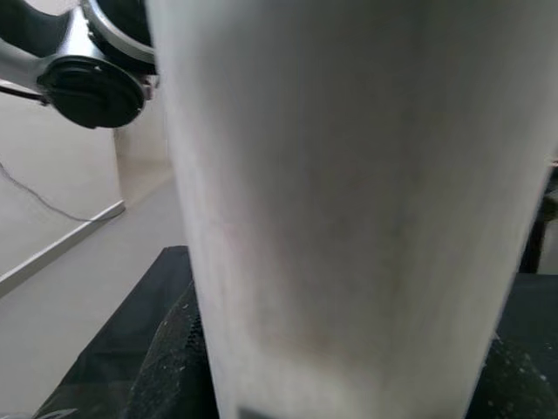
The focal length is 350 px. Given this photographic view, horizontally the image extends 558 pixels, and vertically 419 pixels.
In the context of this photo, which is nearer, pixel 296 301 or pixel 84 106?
pixel 296 301

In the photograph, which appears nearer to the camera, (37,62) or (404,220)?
(404,220)

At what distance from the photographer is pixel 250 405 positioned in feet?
0.20

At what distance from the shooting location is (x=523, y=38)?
41 millimetres

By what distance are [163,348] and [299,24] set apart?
59 millimetres

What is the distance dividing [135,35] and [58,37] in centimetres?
6.6

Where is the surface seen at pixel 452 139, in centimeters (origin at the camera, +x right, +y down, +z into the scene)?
(2.2, -0.8, 4.4)

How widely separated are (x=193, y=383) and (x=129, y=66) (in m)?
0.27

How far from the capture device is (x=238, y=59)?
0.04 meters

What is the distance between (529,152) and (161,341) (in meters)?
0.07

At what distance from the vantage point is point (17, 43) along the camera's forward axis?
0.840 feet

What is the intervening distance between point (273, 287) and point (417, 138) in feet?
0.10

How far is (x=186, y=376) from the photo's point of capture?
62mm

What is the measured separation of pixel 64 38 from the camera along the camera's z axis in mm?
266

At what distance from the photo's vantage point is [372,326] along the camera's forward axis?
0.175 feet

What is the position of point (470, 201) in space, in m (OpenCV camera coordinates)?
(0.026, -0.001, 0.048)

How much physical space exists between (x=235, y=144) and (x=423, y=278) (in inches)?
1.28

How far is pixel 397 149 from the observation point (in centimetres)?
4.4

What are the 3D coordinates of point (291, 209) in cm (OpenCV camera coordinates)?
(0.2, 0.0, 4.8)

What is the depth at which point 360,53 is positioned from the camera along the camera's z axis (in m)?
0.04
